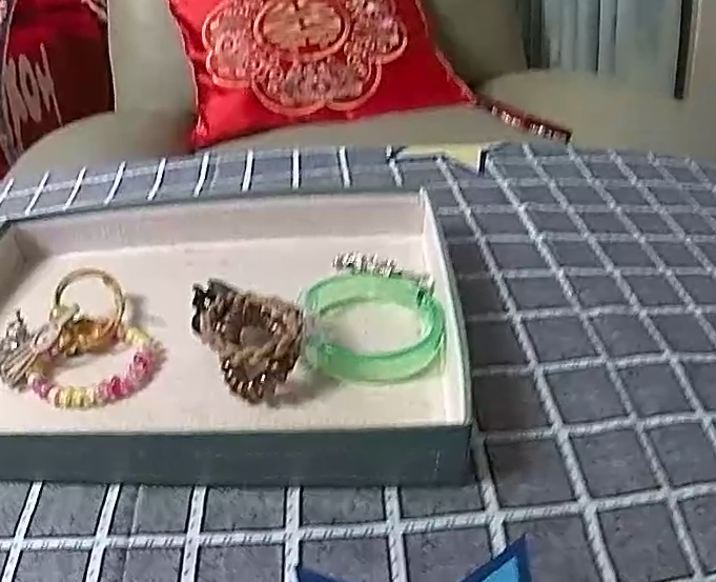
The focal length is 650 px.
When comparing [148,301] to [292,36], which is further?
[292,36]

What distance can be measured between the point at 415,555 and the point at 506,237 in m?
0.25

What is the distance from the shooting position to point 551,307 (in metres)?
0.35

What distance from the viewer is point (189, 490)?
25.3cm

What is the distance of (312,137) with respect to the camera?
0.86 meters

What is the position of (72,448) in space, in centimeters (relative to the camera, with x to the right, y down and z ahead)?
(-11.7, 6.2, 24.0)

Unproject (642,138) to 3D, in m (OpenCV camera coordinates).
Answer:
(0.370, -0.211, 0.775)

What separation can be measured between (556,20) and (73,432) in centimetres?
126.9

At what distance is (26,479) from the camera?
0.25 m

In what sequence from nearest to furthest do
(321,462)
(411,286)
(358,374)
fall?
(321,462)
(358,374)
(411,286)

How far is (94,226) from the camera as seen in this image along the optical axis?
420 mm

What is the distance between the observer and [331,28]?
0.95 metres

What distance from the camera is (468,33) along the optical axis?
113.5cm

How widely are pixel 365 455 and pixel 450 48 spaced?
3.415 ft

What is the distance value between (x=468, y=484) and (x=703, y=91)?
1056 millimetres

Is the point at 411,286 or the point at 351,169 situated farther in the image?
the point at 351,169

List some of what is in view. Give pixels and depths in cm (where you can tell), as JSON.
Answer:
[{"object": "green bangle", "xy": [375, 330]}, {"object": "brown bead bracelet", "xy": [261, 345]}, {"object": "small silver chain", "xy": [371, 264]}, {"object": "shallow grey tray", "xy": [161, 450], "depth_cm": 23.9}, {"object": "silver charm", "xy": [13, 355], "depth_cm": 31.6}]

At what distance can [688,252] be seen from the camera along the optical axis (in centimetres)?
41.0
